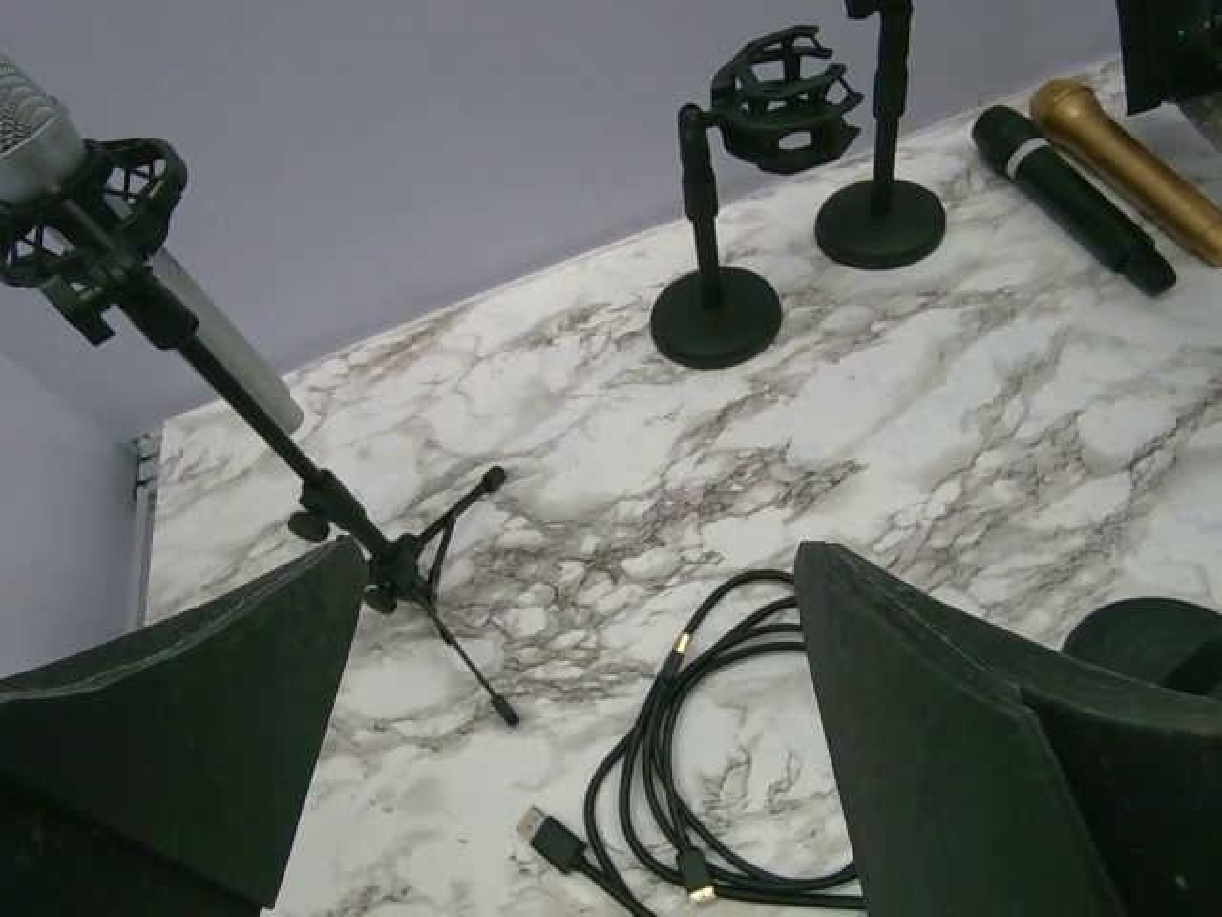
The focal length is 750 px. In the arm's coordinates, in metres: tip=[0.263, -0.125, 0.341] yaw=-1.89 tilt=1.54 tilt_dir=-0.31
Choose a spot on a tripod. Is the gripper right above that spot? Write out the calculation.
Tripod: at (96, 276)
Spot straight below the gripper: (718, 863)
Gap right in the picture: about -0.200 m
Gap up in the picture: about 0.156 m
Picture right, in the arm's axes = (cos(yaw), sin(yaw)) = (cos(-1.89), sin(-1.89)) = (-0.314, -0.949)
Picture up, in the arm's axes = (-sin(yaw), cos(yaw)) = (0.949, -0.314)
Move = gap right * picture right + gap up * picture up = -0.200 * (-0.314, -0.949) + 0.156 * (0.949, -0.314) = (0.211, 0.141) m
New position = tip + move = (0.263, -0.125) + (0.211, 0.141) = (0.474, 0.016) m
Length of the move = sqrt(0.211^2 + 0.141^2) = 0.254 m
Lined up (within 0.02 m)? 0.254 >= 0.02, so no
